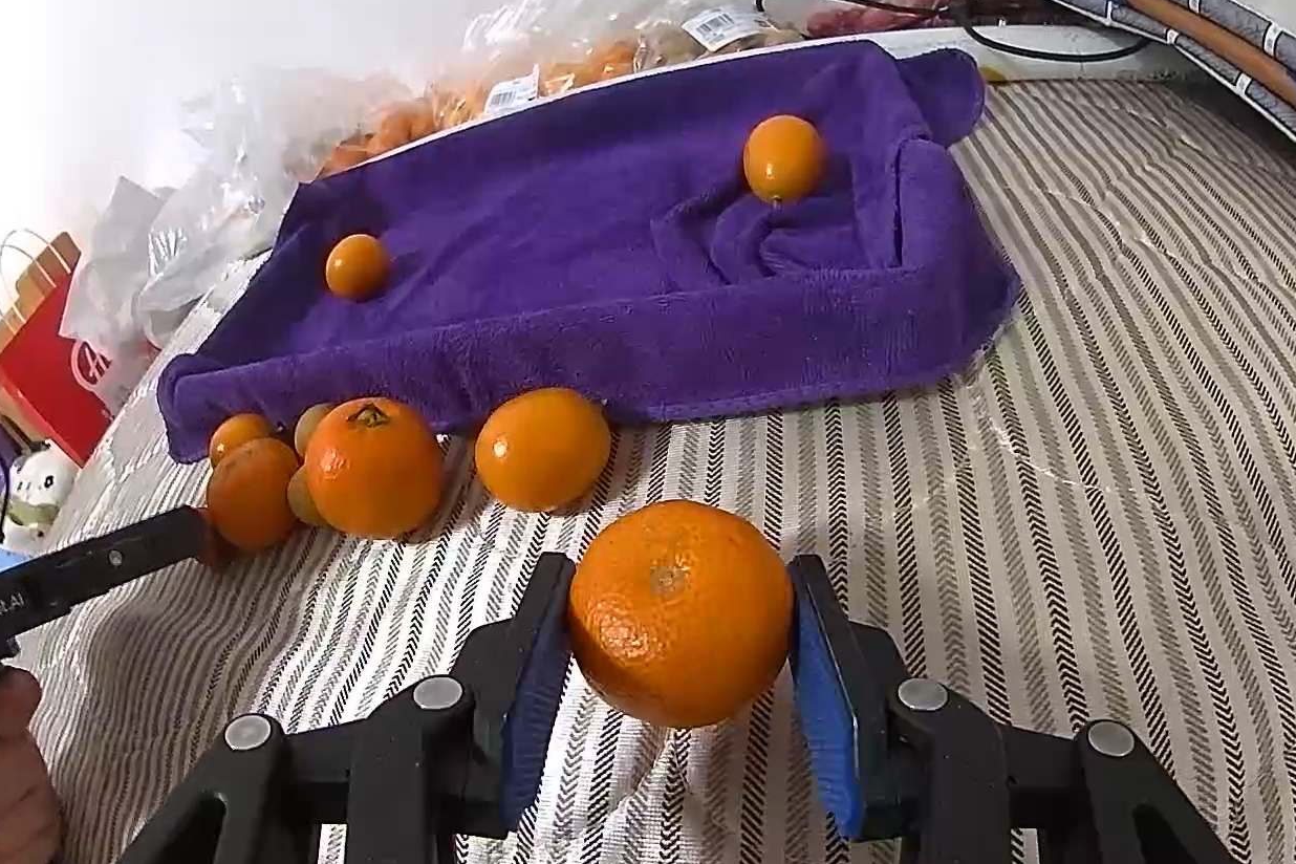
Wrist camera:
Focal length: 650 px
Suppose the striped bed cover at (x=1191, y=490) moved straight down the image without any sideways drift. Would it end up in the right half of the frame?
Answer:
yes
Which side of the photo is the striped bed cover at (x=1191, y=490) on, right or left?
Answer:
right
